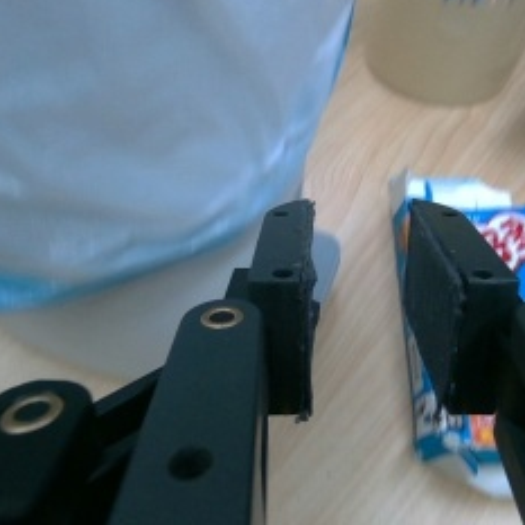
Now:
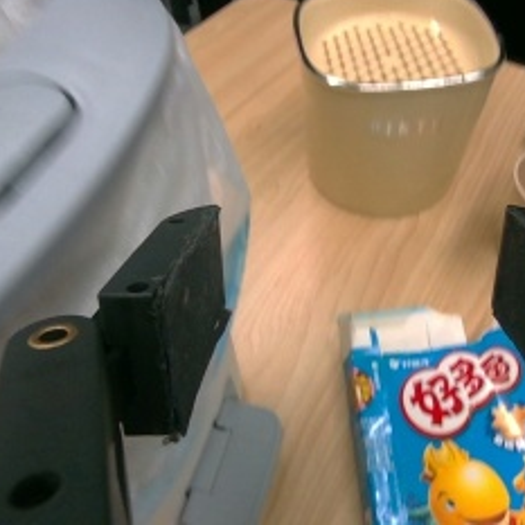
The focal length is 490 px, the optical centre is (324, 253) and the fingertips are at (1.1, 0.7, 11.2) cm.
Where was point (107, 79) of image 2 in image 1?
out of view
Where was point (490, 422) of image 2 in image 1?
out of view
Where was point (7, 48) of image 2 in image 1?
out of view
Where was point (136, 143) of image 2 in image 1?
out of view
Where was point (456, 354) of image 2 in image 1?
[507, 215]
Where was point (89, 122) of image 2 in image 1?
out of view
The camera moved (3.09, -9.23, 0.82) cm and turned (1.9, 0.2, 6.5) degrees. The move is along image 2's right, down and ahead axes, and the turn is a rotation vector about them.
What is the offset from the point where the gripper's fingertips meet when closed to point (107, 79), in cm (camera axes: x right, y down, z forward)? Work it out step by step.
Same point in image 1: out of view, so can't triangulate
Estimated depth ~ 10.6 cm
Right of the camera = (x - centre x) * depth / focal length = (107 - 324) * 10.6 / 490 = -4.7 cm
Down from the camera = (y - centre y) * depth / focal length = (79 - 253) * 10.6 / 490 = -3.8 cm
From the fingertips = (right, down, depth) - fingertips = (-4.7, -3.8, 10.6) - (1.1, 0.7, 11.2) = (-5.8, -4.5, -0.6) cm
Is that point where the fingertips would close? no
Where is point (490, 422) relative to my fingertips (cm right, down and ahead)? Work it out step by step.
Same point in image 1: out of view, so can't triangulate
Estimated depth ~ 28.1 cm
Right of the camera = (x - centre x) * depth / focal length = (490 - 324) * 28.1 / 490 = 9.5 cm
Down from the camera = (y - centre y) * depth / focal length = (422 - 253) * 28.1 / 490 = 9.7 cm
From the fingertips = (right, down, depth) - fingertips = (9.5, 9.7, 28.1) - (1.1, 0.7, 11.2) = (8.4, 9.0, 16.9) cm
Is that point where the fingertips would close? no
